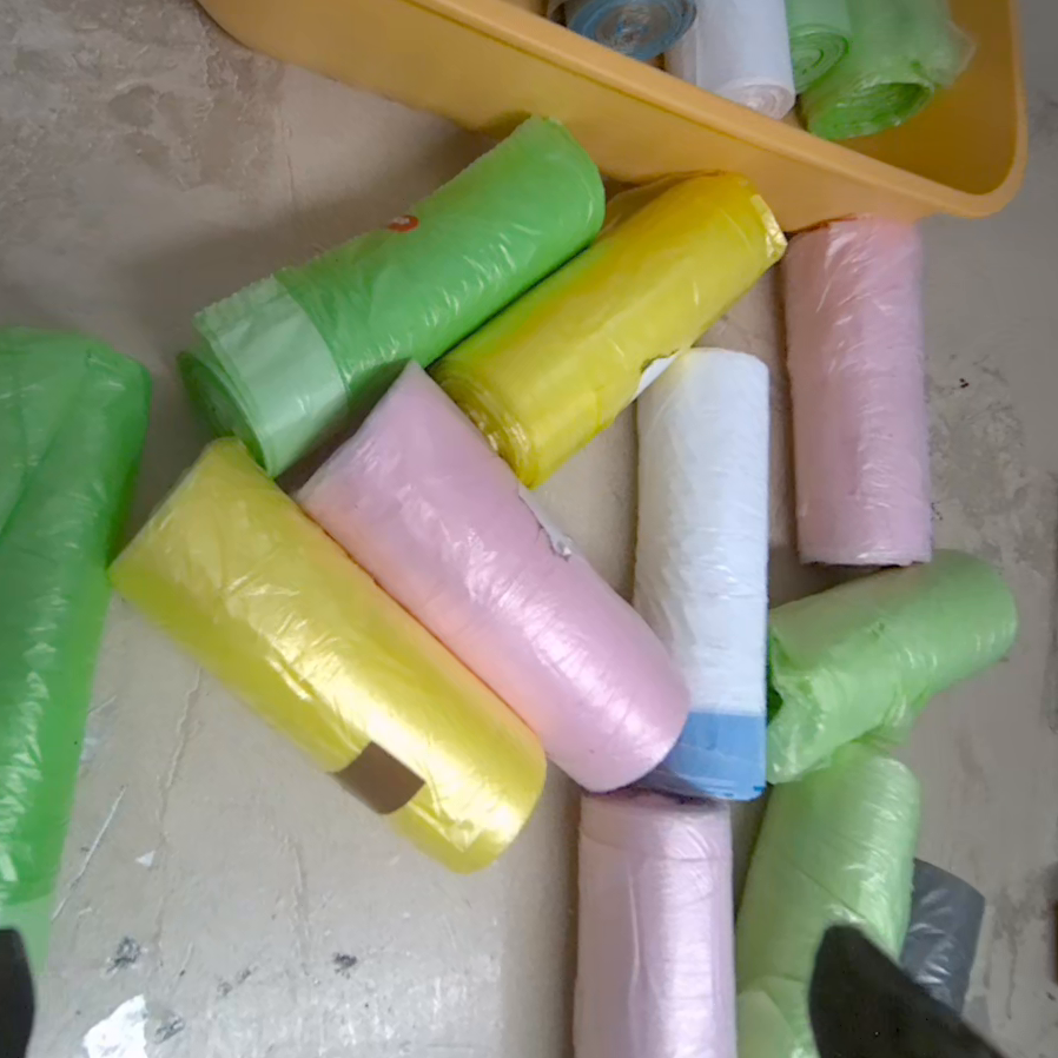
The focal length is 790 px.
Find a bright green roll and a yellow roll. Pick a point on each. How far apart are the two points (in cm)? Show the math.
Bright green roll: at (875, 642), depth ≈ 28.3 cm
Yellow roll: at (231, 569), depth ≈ 18.9 cm
Gap in the image plane ≈ 21.0 cm
Depth gap = 28.3 − 18.9 = 9.4 cm
Straight-line distance = √(gap in the image plane² + depth gap²) = √(21.0² + 9.4²) = 23.0 cm
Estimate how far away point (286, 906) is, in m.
0.227
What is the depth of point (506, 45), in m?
0.219
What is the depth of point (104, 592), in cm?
18.6
